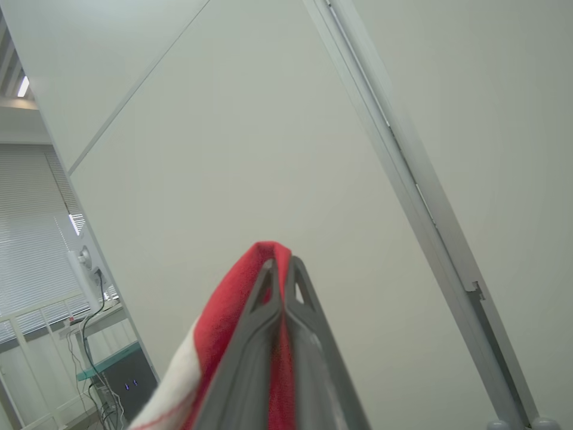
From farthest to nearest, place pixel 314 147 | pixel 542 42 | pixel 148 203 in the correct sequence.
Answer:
pixel 148 203, pixel 314 147, pixel 542 42

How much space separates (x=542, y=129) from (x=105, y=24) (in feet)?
3.311

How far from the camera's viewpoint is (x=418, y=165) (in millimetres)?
535

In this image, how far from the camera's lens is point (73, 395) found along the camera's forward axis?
7.207 ft

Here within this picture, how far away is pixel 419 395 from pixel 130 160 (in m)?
0.925

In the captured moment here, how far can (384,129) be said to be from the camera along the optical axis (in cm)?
55.6

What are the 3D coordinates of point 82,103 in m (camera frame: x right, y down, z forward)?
(-0.624, -0.340, 0.893)

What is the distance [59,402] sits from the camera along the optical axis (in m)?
2.121

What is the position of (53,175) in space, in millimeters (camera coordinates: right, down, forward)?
(-2303, -395, 2830)

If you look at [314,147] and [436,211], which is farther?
[314,147]

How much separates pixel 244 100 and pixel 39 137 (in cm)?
301.3

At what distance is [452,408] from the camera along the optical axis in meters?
0.531

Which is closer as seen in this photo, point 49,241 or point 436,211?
point 436,211

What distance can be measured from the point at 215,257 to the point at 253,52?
1.593ft

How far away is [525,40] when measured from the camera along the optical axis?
43.6cm

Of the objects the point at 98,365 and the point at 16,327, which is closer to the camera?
the point at 98,365

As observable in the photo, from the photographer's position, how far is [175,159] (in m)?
0.773

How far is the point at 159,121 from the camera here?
77.5 cm

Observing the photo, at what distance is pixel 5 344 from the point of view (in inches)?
81.18

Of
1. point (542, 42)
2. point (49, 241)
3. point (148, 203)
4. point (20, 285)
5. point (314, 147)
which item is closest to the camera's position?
point (542, 42)

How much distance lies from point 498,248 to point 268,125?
1.610ft

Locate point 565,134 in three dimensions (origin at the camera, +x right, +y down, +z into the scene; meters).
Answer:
(0.396, -0.115, 0.424)

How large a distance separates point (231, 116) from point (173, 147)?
0.631 feet
